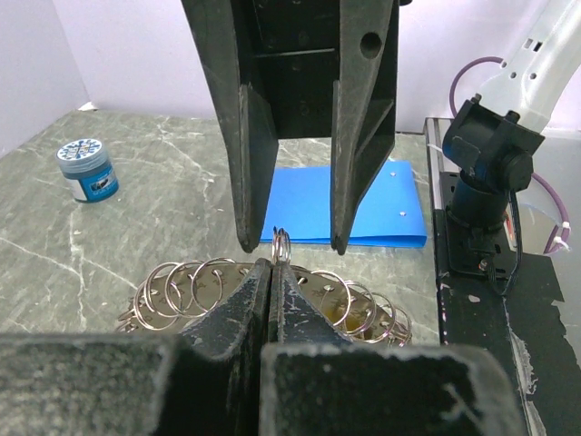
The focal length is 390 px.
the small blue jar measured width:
6 centimeters
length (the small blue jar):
9 centimeters
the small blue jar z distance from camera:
52 centimeters
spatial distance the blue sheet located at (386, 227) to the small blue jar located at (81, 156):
41 centimeters
